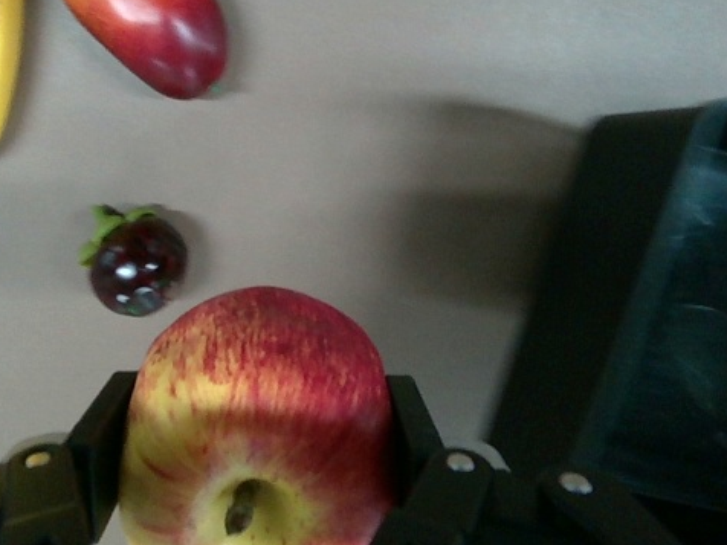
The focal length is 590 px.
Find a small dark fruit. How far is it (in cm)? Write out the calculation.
Pixel: (136, 254)
Opposite edges: (81, 259), (186, 263)
Size in pixels = sqrt((186 - 81)^2 + (263 - 259)^2) = 105 px
Real size: about 6.5 cm
Distance = focal length * real size / size in pixels = 590 * 6.5 / 105 = 36.5 cm
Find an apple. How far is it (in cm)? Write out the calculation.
Pixel: (258, 437)
Opposite edges: (129, 421), (390, 421)
Size in pixels = 390 - 129 = 261 px
Real size: about 5.8 cm
Distance = focal length * real size / size in pixels = 590 * 5.8 / 261 = 13.1 cm
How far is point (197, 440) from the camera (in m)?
0.12
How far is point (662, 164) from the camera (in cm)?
27.4
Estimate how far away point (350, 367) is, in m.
0.13
